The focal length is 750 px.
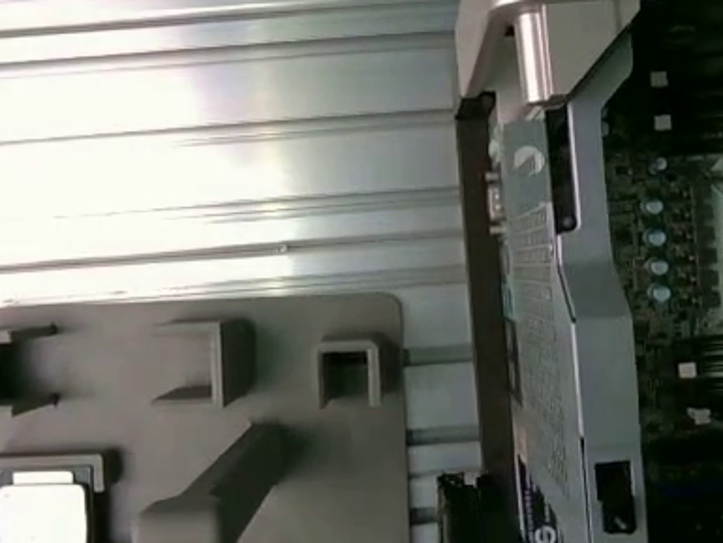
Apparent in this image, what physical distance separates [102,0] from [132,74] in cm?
4.1

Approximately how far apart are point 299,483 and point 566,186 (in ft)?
0.724

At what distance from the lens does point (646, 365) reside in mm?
345

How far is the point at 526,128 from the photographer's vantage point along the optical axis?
216mm

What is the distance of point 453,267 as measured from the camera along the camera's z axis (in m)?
0.369

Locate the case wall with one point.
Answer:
[551,356]

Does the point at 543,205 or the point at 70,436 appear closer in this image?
the point at 543,205

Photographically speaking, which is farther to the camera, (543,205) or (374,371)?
(374,371)

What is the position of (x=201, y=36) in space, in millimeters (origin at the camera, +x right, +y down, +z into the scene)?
(-80, -118, 379)

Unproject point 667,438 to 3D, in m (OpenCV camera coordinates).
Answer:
(0.146, 0.080, 0.343)

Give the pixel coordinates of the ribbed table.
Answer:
(166,77)

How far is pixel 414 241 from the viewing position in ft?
1.218

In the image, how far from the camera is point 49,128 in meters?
0.385

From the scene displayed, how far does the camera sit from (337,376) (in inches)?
14.00

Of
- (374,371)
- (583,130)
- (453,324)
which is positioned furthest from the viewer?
(453,324)

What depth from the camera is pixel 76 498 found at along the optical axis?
1.192 ft

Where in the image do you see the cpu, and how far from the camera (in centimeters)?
(47, 528), 36.5 centimeters

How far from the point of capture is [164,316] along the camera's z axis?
1.230 feet

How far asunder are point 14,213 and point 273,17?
0.163 metres

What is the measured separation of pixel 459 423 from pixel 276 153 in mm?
162
